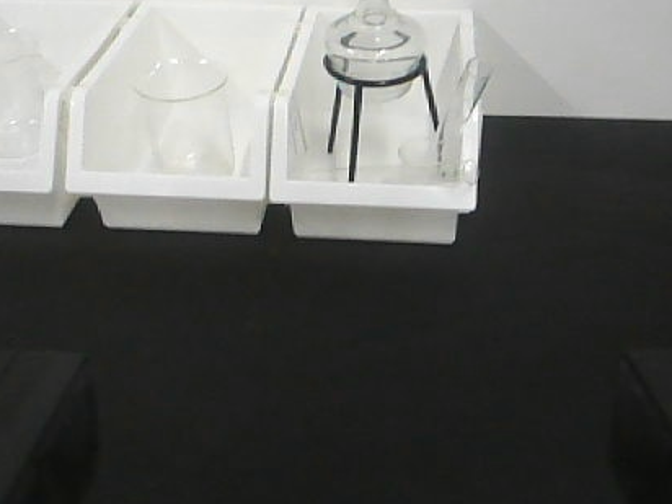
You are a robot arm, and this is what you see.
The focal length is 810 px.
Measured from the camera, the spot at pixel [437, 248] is 63.0 centimeters away.
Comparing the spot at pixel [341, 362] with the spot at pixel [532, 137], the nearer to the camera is the spot at pixel [341, 362].
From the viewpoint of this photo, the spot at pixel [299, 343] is 55.9 centimeters away.
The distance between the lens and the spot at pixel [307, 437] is 50.0 centimeters.
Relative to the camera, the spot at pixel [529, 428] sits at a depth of 50.0 centimeters.
